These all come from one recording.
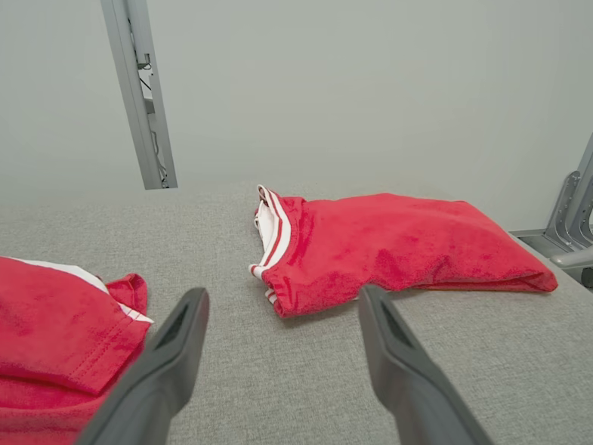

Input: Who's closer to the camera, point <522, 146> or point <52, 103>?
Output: point <52, 103>
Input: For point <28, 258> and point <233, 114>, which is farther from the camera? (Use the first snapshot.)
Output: point <233, 114>
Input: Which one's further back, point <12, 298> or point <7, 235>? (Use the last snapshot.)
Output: point <7, 235>
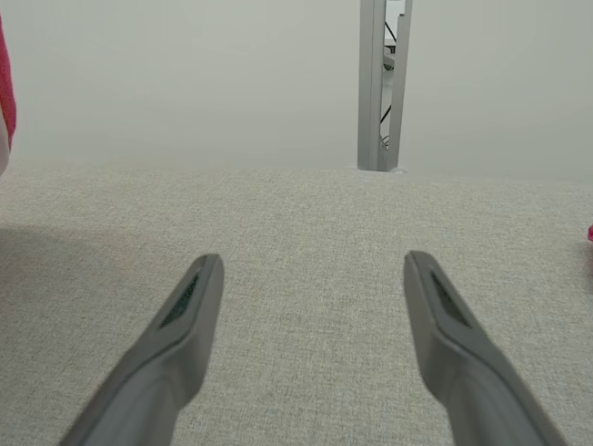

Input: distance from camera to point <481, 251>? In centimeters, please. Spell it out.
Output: thirty centimetres
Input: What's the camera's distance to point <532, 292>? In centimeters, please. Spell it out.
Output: twenty-six centimetres
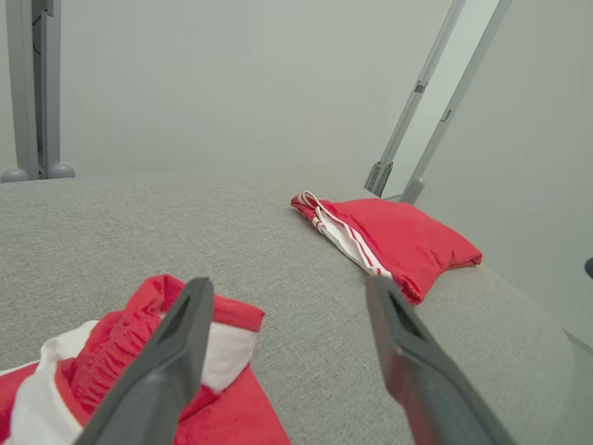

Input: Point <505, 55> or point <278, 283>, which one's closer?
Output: point <278, 283>
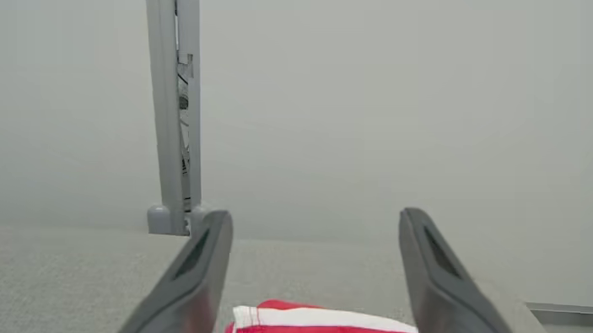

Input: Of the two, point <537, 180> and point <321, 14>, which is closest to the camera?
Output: point <321, 14>
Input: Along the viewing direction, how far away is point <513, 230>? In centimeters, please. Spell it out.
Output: seventy-eight centimetres
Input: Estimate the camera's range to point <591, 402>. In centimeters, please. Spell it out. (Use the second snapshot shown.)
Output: twenty centimetres
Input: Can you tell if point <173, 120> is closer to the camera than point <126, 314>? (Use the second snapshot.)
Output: no
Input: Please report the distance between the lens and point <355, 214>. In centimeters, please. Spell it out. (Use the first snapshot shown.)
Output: thirty-four centimetres
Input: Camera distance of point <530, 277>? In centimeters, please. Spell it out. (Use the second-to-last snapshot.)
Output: one hundred seven centimetres
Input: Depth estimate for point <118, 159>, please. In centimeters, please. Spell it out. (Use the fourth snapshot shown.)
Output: seventy-one centimetres
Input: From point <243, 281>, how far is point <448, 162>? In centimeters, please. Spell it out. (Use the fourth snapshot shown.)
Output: forty-seven centimetres
